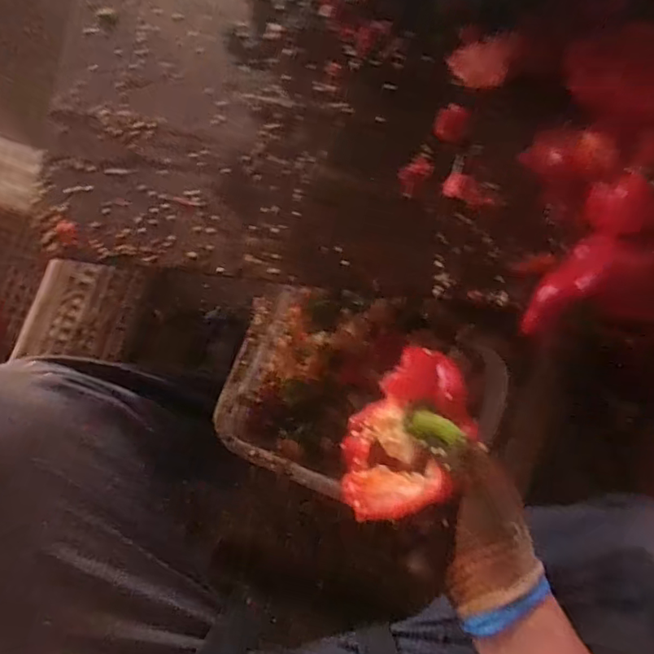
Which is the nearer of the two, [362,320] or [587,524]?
[587,524]

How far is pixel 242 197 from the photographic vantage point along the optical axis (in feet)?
1.832

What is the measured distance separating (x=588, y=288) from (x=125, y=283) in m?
0.624

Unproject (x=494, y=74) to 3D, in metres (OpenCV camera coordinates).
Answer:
(0.178, -0.267, 0.565)

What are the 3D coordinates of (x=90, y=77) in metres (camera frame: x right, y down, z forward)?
(-0.258, -0.273, 0.583)

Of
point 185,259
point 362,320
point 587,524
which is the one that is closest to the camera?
point 587,524

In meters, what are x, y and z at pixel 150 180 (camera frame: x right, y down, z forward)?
(-0.187, -0.155, 0.563)

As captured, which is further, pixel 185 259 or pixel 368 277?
pixel 368 277

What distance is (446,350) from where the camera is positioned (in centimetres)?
69.1

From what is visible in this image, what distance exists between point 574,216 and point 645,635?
1.243ft

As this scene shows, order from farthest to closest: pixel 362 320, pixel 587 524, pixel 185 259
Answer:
1. pixel 362 320
2. pixel 185 259
3. pixel 587 524

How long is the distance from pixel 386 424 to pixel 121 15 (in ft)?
1.773

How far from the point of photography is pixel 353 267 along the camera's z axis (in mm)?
747

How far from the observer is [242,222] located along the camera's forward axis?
0.556m

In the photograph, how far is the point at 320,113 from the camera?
1.906ft

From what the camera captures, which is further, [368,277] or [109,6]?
[368,277]

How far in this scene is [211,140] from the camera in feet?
1.881

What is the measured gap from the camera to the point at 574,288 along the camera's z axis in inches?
19.91

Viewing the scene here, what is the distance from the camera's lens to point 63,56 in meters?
0.595

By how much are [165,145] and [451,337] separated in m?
0.413

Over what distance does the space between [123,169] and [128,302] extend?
0.304 metres

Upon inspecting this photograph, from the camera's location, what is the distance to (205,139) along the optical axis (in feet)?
1.881

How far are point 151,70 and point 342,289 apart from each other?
35.4 centimetres
